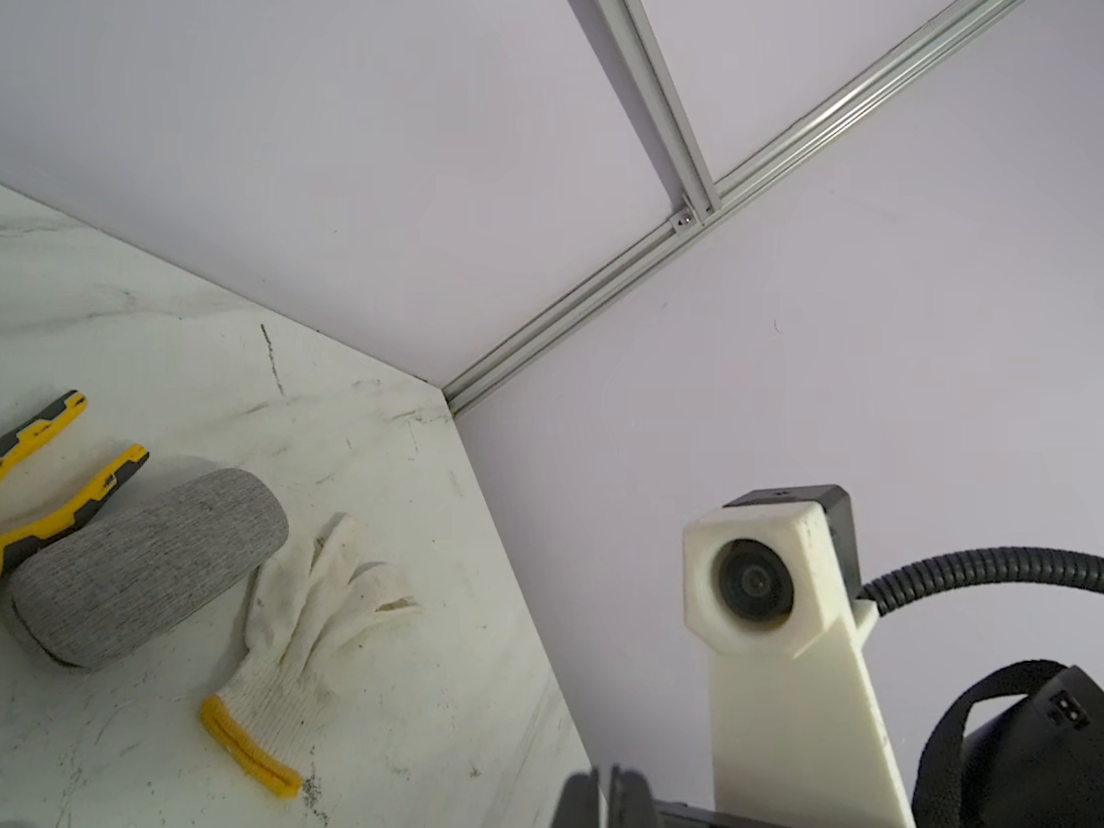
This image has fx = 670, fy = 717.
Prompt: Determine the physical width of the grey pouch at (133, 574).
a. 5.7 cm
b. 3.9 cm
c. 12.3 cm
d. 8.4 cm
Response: a

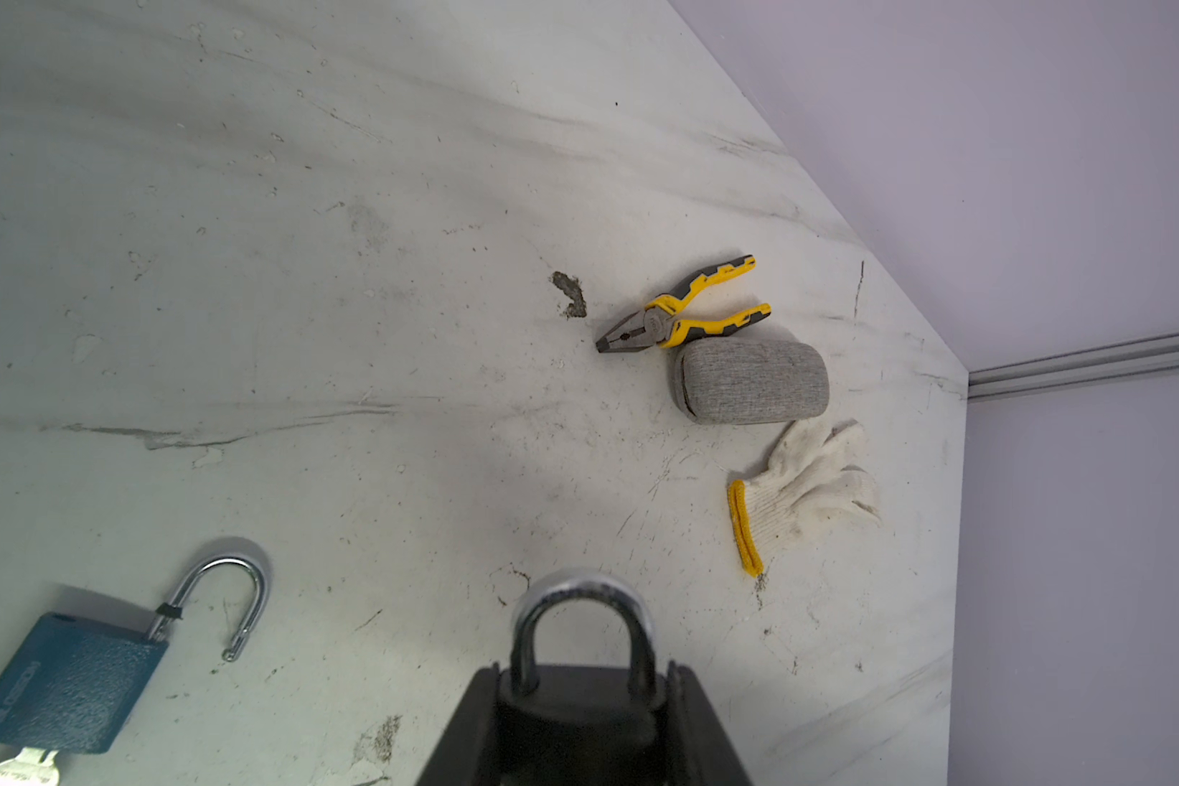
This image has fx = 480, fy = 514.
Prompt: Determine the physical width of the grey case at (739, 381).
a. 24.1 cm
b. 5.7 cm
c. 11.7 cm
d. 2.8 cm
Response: b

